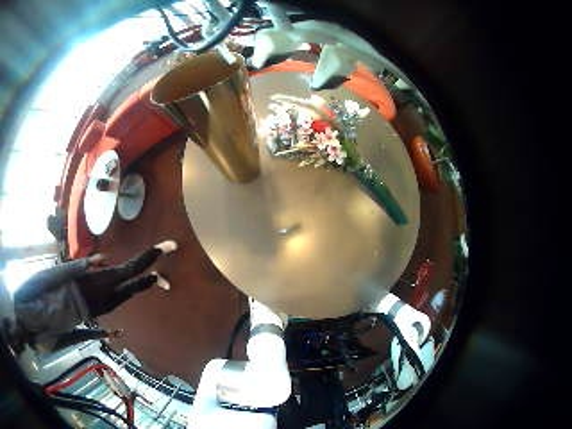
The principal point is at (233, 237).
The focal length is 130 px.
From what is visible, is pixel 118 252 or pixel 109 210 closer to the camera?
pixel 109 210

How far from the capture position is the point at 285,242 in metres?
0.325

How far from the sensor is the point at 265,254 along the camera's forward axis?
0.339 metres

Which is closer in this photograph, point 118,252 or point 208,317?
point 208,317

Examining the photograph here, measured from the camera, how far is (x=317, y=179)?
0.952ft

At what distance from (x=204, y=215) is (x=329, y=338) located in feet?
1.915

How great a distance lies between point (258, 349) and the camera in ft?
0.761

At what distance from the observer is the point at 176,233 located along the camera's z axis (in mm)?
1291

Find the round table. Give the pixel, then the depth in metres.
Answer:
[304, 251], 0.314 metres

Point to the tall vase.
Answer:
(218,117)

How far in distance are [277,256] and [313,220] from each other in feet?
0.425

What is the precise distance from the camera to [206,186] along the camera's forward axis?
35.8 centimetres

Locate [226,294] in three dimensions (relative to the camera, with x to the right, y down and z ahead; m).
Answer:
(-0.053, 0.525, 1.189)

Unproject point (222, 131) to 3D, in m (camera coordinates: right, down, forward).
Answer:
(-0.012, -0.135, 0.140)

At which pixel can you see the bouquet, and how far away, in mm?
(331,143), 186 mm

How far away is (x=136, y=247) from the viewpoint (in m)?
1.460

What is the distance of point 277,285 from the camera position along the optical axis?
337mm

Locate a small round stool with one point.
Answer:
(108,190)

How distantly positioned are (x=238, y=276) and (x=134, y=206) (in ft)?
5.348

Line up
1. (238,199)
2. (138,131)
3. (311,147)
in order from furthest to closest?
1. (138,131)
2. (238,199)
3. (311,147)

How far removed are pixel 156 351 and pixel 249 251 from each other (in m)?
2.447
